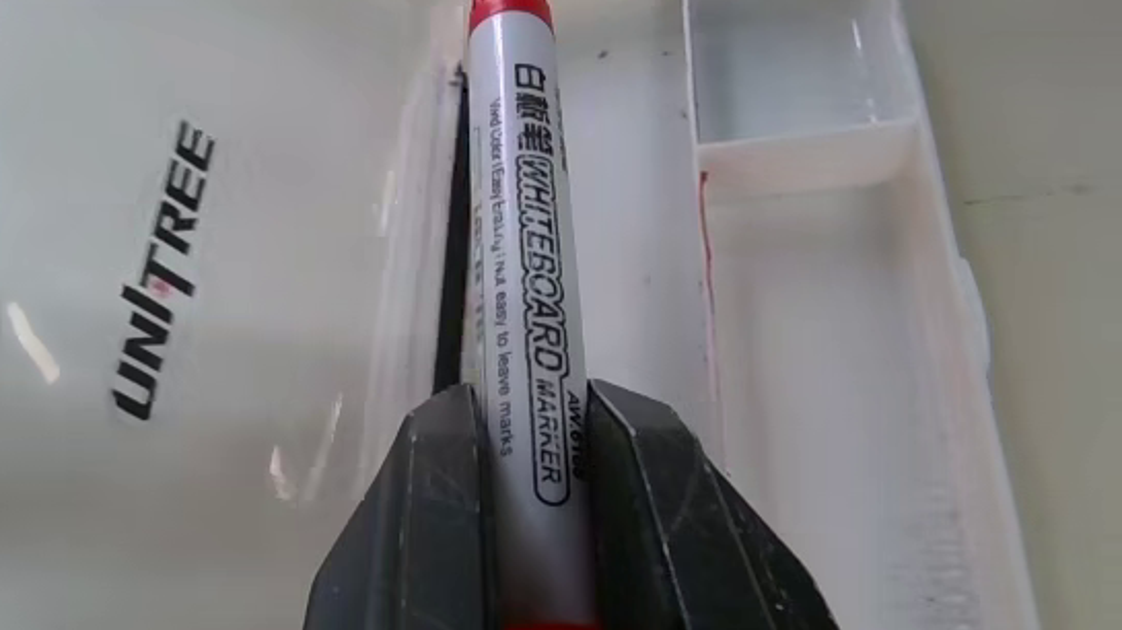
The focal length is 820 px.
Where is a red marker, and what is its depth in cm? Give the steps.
Position in the image: (530, 311)
Opposite edges: (476, 309), (576, 301)
Span in pixels = √((576 - 476)² + (309 - 301)²) = 100 px
Physical span ≈ 1.2 cm
Depth = focal length × physical span / span in pixels = 820 × 1.2 / 100 = 9.8 cm
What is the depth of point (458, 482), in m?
0.08
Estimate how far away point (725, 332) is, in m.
0.14
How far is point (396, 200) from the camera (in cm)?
16.6
